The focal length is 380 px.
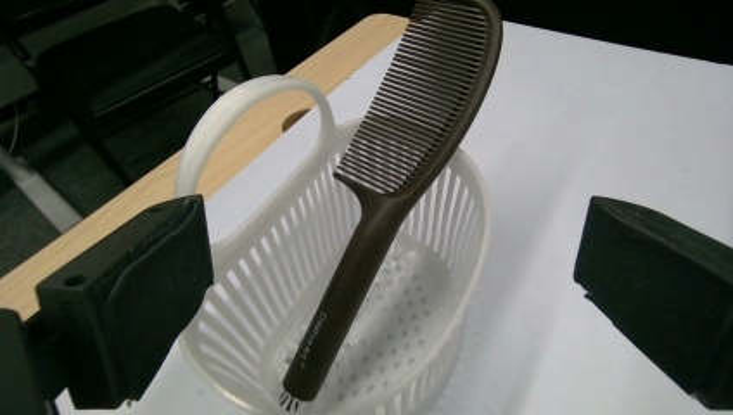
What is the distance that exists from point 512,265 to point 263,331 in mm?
156

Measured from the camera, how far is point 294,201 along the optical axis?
18.4 cm

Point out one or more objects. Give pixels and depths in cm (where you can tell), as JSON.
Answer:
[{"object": "white slatted basket", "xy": [260, 251]}, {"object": "dark brown comb", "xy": [372, 225], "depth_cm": 17.2}]

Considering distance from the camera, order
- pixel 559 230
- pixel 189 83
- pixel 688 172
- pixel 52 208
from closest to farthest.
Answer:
pixel 559 230
pixel 688 172
pixel 189 83
pixel 52 208

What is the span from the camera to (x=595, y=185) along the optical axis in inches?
10.91

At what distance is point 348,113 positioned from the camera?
352mm

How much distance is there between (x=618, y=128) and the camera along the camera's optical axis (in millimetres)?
316

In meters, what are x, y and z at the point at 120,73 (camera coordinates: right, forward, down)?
(-0.586, 0.884, -0.320)

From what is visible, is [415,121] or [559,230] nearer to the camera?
[415,121]

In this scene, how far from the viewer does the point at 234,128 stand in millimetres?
388

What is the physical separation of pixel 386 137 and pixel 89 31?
1226 mm

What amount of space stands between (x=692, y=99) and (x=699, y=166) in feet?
0.305

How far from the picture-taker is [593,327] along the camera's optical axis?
0.211 metres

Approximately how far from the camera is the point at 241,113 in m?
0.132

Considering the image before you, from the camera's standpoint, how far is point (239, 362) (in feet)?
0.548

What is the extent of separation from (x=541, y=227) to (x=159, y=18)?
1200mm

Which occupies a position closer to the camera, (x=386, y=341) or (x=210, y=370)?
(x=210, y=370)

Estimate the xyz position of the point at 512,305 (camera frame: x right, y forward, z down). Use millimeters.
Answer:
(87, 223, 58)
